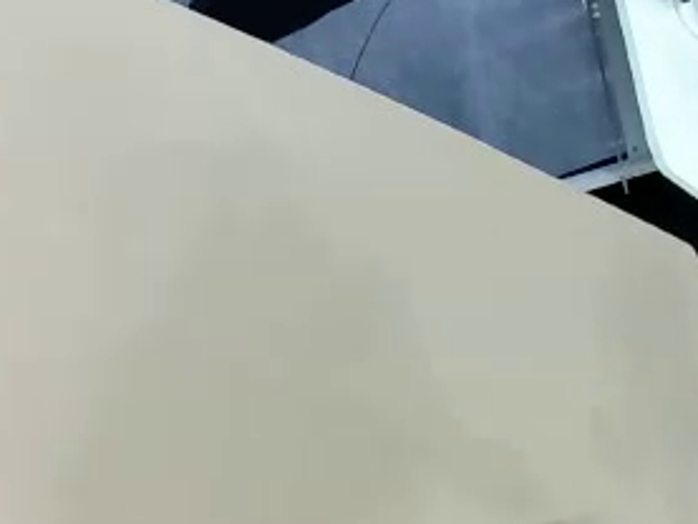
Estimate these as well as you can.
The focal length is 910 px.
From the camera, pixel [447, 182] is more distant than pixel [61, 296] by two hundred ninety-one millimetres.
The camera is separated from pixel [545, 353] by seven hundred sixty-one millimetres.
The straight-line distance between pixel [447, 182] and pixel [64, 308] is three hundred sixty-five millimetres.
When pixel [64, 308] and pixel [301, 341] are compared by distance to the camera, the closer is pixel [64, 308].
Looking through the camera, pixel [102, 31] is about four hundred fifty-nine millimetres away.
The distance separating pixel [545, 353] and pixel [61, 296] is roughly four hundred sixty-nine millimetres.
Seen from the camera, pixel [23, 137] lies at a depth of four hundred seven millimetres.
